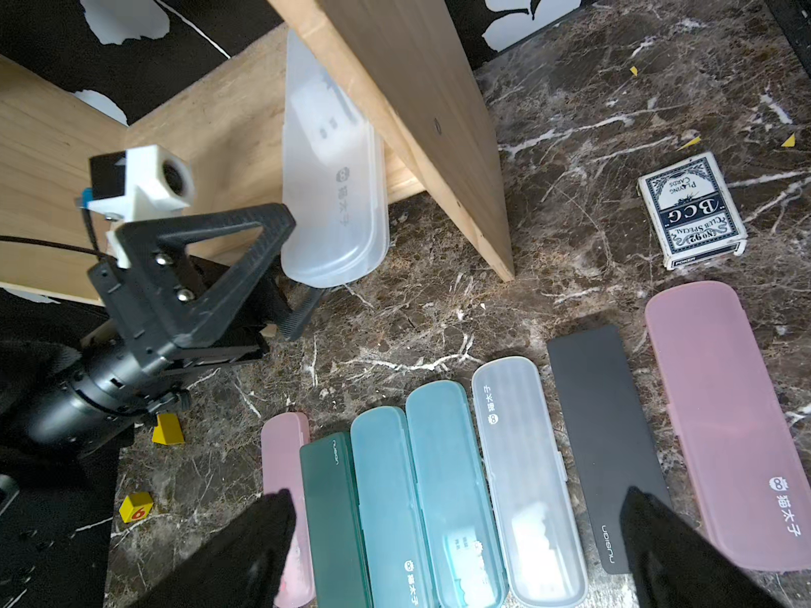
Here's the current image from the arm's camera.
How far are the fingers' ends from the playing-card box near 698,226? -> 35.2cm
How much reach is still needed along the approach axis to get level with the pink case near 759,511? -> 11.5cm
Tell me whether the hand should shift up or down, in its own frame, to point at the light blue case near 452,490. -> Down
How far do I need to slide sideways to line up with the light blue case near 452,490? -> Left by 0.2cm
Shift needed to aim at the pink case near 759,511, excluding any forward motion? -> Right by 24.2cm and down by 16.4cm
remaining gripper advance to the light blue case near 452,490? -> 19.0cm
